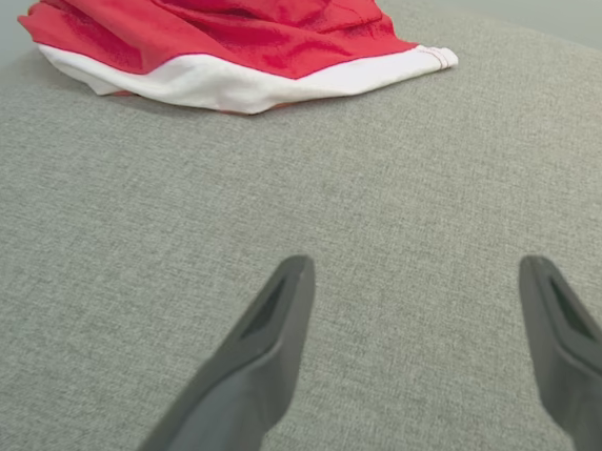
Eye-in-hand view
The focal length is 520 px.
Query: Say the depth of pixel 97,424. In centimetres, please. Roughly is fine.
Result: 18 centimetres
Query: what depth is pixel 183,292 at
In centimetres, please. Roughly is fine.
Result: 20 centimetres
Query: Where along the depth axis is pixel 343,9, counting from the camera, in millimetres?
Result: 338 millimetres
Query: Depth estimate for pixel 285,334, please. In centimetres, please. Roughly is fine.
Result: 9 centimetres
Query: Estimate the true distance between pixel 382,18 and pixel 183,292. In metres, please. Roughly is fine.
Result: 0.24 metres
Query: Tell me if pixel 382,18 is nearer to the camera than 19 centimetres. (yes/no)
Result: no
